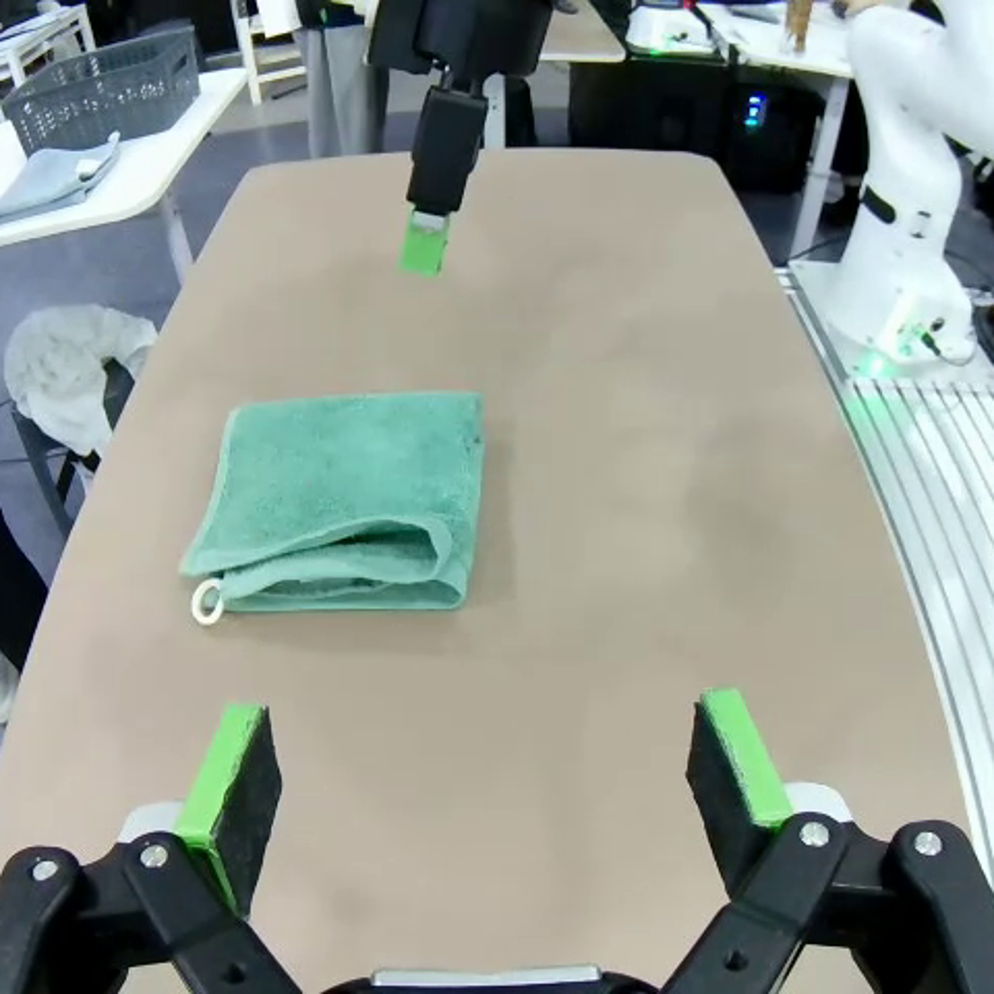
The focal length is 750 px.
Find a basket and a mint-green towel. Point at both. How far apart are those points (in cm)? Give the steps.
Basket: pixel (133, 88), depth ~ 94.6 cm
Mint-green towel: pixel (344, 508), depth ~ 51.1 cm
Offset in the image plane ~ 78.7 cm
Depth offset = 94.6 - 51.1 = 43.5 cm
Straight-line distance = sqrt(offset in the image plane**2 + depth offset**2) = sqrt(78.7**2 + 43.5**2) = 89.9 cm
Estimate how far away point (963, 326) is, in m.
0.778
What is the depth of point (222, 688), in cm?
42.9
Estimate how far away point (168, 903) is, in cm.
7.9
